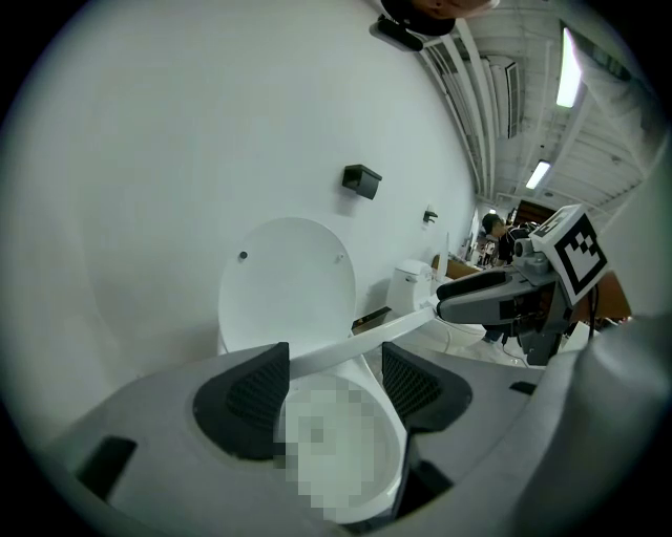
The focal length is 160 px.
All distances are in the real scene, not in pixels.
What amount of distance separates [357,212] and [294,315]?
0.666 metres

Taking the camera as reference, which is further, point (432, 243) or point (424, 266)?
point (432, 243)

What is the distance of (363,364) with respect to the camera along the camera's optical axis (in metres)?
0.445

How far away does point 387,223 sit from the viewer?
1.072m

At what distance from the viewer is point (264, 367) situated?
61 millimetres

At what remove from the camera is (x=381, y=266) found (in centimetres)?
122.5

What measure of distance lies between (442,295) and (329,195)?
0.653 m

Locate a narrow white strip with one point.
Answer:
(368,341)

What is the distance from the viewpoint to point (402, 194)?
106.9cm

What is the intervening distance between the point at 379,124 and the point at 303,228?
858mm

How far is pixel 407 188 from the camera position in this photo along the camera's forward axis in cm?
108.1

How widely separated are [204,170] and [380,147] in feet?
2.884

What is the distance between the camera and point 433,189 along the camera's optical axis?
4.544 feet

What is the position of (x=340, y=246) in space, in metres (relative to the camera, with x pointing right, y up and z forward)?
(0.014, 0.056, 0.429)

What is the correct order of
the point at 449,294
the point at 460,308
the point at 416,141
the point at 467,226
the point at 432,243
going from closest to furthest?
1. the point at 460,308
2. the point at 449,294
3. the point at 416,141
4. the point at 432,243
5. the point at 467,226

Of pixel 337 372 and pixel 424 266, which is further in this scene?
pixel 424 266

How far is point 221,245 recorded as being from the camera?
487 millimetres

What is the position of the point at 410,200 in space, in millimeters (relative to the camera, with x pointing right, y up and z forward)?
(605, 542, 1163)
